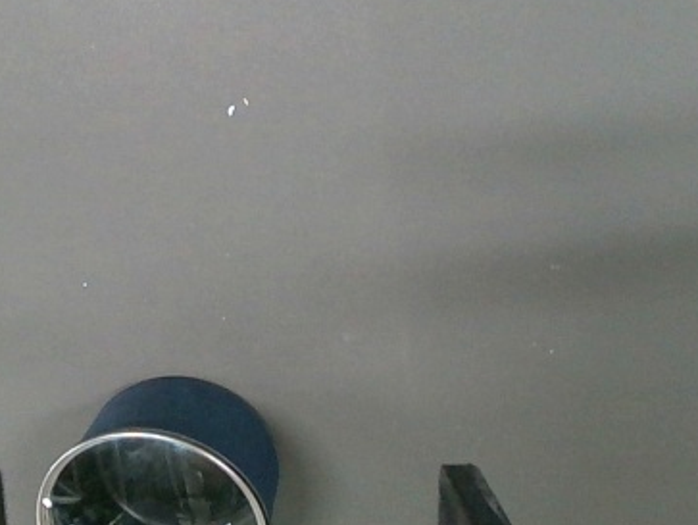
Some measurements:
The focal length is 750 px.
Prompt: Quick check: how far is pixel (497, 133) from pixel (258, 368) (inches)?
Response: 9.7 inches

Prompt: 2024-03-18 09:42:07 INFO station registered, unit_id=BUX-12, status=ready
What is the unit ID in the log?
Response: BUX-12

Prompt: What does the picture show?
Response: A dark blue round container with a shiny metallic rim sits on a plain grey surface, with a dark gripper finger at the bottom edge.

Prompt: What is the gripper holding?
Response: The gripper doesn't appear to be holding anything.

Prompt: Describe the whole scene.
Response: Most of the view is a plain grey surface with a few small white specks and soft shadows. A dark blue round container with a silvery rim and a dark, shiny interior is partly cut off at the lower left. A dark gripper finger pokes in at the bottom, right of centre.

Prompt: Now find how far the point at (168, 502) is from pixel (552, 506). Measure in inches.
Response: 11.7 inches

